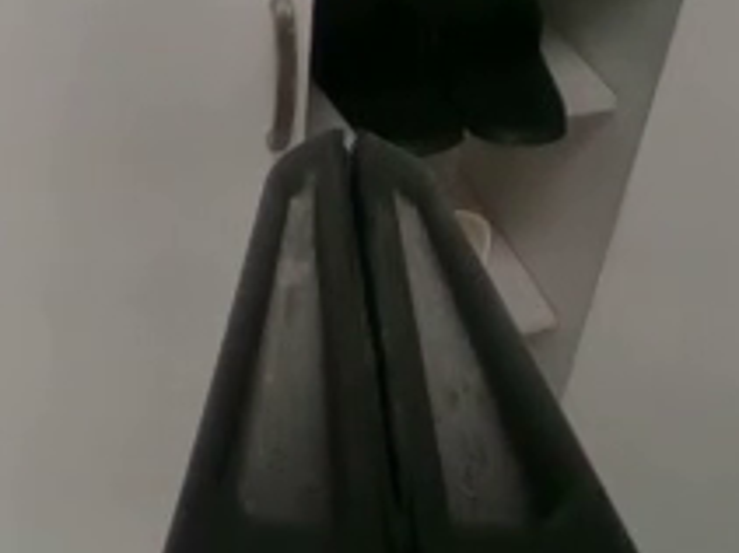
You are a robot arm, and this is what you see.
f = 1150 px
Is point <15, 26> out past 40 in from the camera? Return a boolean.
false

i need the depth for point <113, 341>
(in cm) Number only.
69.1

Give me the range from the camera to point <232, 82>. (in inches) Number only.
23.5

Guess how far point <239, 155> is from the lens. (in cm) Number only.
63.2

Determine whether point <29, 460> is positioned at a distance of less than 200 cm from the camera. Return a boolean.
true

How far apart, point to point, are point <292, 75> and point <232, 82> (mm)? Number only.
31

